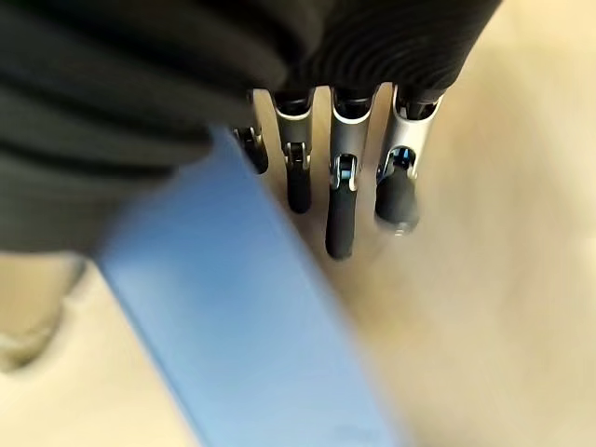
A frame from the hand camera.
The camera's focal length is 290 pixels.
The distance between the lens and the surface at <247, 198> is 9 centimetres.
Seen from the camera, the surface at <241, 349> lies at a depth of 9 centimetres.
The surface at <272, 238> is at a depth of 9 centimetres.
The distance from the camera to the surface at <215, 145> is 9 centimetres.
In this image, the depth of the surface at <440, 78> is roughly 8 centimetres.
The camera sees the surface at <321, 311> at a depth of 9 centimetres.
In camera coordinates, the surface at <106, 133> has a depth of 6 centimetres.
